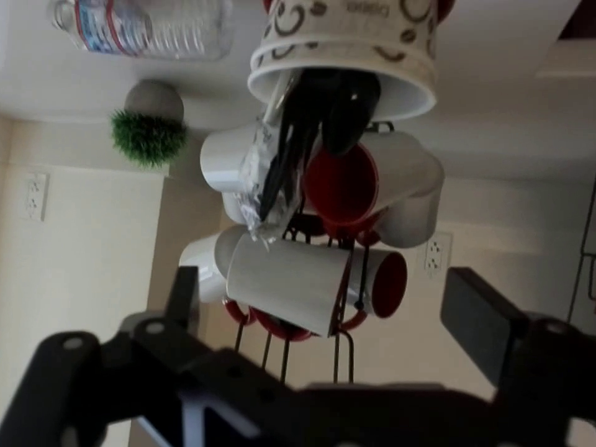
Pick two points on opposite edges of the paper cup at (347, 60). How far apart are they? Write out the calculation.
Physical size ~ 7.8 cm
Edge pixels: (250, 60), (434, 60)
Apparent size = 434 - 250 = 184 px
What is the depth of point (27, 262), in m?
1.066
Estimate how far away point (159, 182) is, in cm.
93.6
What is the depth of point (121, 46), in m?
0.422
